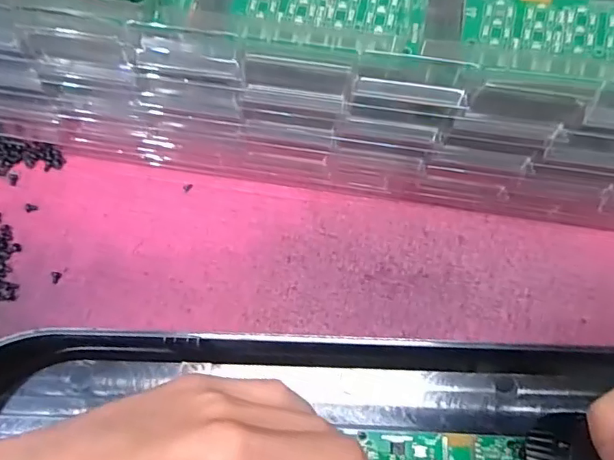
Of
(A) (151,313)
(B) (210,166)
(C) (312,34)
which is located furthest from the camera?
(B) (210,166)

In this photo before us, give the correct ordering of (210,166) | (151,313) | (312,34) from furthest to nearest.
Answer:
(210,166) → (151,313) → (312,34)

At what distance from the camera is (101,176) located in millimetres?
304

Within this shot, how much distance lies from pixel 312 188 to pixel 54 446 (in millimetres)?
192

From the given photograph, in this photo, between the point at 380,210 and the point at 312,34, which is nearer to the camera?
the point at 312,34

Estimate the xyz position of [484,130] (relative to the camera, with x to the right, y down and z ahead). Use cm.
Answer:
(8.8, -5.0, 26.7)

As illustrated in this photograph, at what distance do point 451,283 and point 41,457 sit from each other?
8.57 inches

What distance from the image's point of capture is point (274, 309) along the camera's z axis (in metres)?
0.283

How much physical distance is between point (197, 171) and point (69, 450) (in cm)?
17.7

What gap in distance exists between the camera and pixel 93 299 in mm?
280

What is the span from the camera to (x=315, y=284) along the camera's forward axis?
0.290 m

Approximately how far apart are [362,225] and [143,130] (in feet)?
0.442

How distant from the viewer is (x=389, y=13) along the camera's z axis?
0.832 feet

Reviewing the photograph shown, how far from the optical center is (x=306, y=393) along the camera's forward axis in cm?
37.0

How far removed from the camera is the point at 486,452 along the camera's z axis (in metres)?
0.256

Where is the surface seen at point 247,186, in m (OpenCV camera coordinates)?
(-0.037, -0.026, 0.309)

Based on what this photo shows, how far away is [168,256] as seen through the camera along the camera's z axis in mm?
289

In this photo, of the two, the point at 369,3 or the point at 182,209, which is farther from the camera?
the point at 182,209

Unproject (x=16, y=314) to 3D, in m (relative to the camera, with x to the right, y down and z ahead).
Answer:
(-0.159, 0.046, 0.274)

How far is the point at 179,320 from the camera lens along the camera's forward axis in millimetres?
279

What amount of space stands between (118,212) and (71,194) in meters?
0.031

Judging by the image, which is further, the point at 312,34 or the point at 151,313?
the point at 151,313

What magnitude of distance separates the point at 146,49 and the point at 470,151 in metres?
0.167
